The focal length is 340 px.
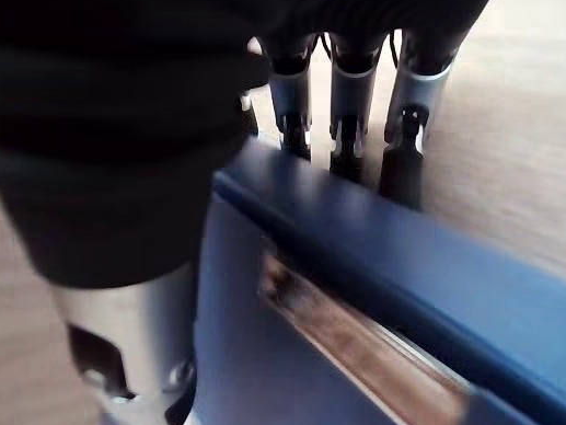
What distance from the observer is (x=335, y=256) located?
0.276 feet

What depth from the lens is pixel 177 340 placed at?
7.6 centimetres

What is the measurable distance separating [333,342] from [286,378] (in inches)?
0.96

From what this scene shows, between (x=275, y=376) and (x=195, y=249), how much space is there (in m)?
0.054

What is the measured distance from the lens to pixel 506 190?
0.155 m

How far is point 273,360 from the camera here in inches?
3.96

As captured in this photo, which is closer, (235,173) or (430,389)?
(430,389)

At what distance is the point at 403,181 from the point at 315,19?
70mm

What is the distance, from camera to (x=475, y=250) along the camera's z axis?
3.51 inches

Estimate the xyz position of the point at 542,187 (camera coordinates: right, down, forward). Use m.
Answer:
(0.109, -0.010, 0.149)

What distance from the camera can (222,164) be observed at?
2.56 inches

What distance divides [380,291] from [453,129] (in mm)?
142

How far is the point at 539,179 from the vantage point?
0.152 metres

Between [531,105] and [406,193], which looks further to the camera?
[531,105]

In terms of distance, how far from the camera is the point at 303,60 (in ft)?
0.440

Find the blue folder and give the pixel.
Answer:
[404,352]

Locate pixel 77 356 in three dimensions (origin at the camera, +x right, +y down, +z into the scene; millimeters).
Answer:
(-45, 31, 72)

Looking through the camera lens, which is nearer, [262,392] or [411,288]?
[411,288]
